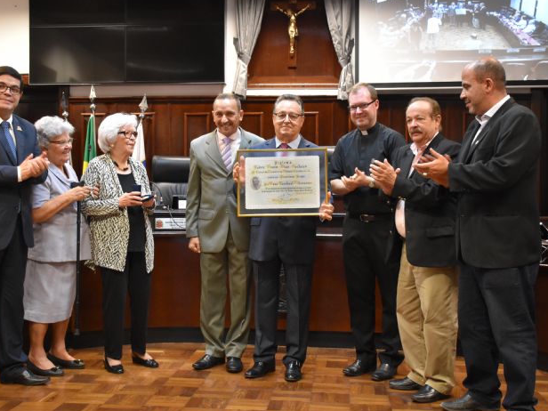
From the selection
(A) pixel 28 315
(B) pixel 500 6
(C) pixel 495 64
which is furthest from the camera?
(B) pixel 500 6

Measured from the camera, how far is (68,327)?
180 inches

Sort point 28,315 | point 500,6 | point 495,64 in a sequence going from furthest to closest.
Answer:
1. point 500,6
2. point 28,315
3. point 495,64

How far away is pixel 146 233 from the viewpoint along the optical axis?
3.93 m

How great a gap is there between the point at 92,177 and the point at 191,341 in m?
1.52

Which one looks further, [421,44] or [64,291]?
[421,44]

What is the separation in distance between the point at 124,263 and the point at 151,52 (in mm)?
5084

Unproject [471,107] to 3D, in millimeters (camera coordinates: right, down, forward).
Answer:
(851, -425, 3012)

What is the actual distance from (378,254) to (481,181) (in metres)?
1.02

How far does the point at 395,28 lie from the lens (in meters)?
8.22

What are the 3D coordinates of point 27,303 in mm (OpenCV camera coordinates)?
(-1341, 534, 3739)

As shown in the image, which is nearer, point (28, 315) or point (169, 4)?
point (28, 315)

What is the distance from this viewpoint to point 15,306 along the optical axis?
349 centimetres

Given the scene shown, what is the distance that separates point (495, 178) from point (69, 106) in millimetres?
6837

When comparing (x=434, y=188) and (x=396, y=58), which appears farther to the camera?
(x=396, y=58)

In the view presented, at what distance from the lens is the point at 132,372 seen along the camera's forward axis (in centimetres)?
386

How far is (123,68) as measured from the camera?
27.5 feet

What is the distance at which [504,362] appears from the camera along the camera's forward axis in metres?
2.82

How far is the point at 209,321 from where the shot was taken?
3998mm

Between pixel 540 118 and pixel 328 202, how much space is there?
5.55 metres

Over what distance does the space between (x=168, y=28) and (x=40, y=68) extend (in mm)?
1646

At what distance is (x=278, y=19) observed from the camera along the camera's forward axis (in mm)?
8454

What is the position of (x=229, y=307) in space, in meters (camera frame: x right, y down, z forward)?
(-0.31, 0.69, 4.71)
